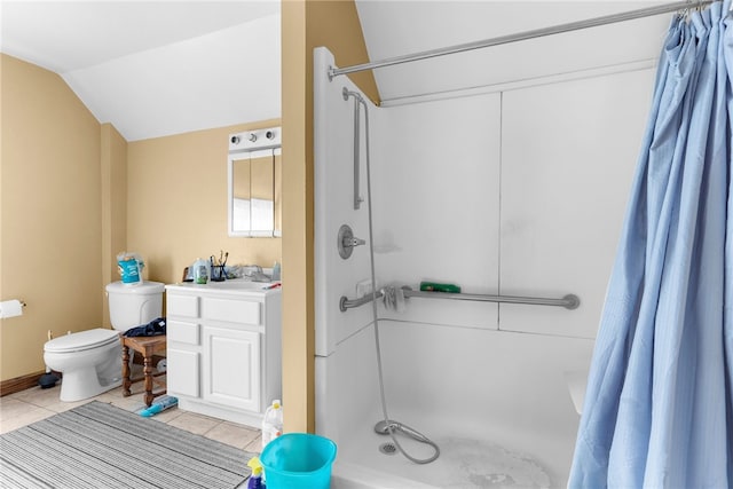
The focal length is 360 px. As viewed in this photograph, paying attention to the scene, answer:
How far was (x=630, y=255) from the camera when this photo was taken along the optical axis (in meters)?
0.96

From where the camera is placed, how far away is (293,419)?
1.41 meters

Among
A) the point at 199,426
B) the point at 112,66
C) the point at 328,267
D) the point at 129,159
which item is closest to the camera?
the point at 328,267

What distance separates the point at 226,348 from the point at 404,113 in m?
1.74

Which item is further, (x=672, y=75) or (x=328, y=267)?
(x=328, y=267)

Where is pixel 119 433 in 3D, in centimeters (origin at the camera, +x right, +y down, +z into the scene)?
(-146, 112, 215)

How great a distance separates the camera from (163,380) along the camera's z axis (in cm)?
284

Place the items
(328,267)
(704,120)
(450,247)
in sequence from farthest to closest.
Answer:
(450,247)
(328,267)
(704,120)

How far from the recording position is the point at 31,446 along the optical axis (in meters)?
2.04

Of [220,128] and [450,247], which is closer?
[450,247]

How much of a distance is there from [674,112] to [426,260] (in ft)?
3.95

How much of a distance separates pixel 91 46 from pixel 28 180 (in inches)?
45.0

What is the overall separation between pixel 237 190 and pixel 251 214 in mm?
228

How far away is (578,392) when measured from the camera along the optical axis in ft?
4.41

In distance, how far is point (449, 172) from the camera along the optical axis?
73.8 inches

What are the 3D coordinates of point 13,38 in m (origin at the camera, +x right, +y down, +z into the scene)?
(-2.36, -1.38, 2.43)

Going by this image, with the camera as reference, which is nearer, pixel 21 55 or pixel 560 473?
pixel 560 473

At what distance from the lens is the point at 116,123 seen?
320 cm

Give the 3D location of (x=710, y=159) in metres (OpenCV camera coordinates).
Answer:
(0.83, -0.20, 0.88)

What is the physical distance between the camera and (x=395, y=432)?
5.77 ft

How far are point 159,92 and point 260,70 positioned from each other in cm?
95

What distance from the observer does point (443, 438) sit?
5.69 feet

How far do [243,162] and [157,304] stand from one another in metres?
1.38
